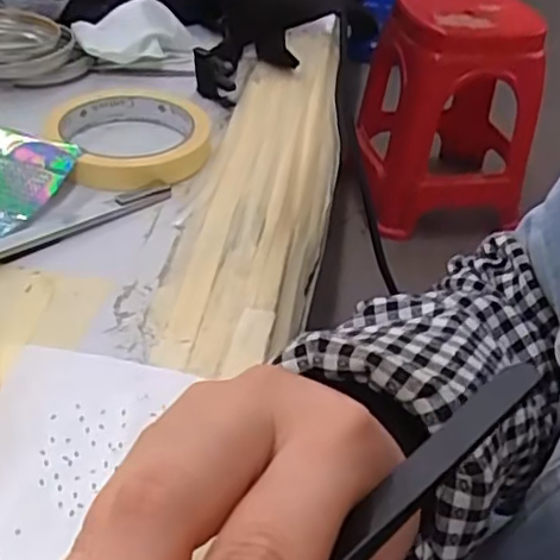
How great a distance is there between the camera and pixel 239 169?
0.415m

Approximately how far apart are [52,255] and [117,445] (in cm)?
12.8

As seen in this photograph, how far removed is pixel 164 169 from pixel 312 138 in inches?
4.25

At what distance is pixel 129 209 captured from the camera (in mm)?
385

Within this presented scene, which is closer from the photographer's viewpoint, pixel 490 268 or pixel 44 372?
pixel 44 372

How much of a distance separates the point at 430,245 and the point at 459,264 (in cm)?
151.8

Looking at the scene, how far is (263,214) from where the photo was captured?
38.6cm

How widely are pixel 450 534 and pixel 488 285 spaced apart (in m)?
0.160

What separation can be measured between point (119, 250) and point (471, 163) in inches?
75.08

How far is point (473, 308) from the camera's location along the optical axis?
12.61 inches

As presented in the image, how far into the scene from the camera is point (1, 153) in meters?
0.401

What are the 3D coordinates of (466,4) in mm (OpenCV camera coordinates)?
(422, -624, 1750)

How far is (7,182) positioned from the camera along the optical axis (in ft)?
1.260

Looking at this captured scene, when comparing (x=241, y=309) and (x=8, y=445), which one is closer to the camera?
(x=8, y=445)

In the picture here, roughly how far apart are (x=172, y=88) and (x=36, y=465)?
1.180 feet

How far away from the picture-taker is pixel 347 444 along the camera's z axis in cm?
15.0

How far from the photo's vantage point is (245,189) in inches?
15.72

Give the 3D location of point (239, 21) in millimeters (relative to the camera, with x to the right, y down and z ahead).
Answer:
(-31, -184, 539)

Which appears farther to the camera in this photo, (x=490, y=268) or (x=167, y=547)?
(x=490, y=268)

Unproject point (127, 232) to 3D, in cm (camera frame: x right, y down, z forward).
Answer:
(-7.9, -2.4, 37.3)

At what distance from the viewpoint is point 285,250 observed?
1.226 feet

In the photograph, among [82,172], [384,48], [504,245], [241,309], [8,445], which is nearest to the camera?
[8,445]

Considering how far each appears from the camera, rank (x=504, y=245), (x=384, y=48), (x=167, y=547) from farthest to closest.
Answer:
(x=384, y=48)
(x=504, y=245)
(x=167, y=547)
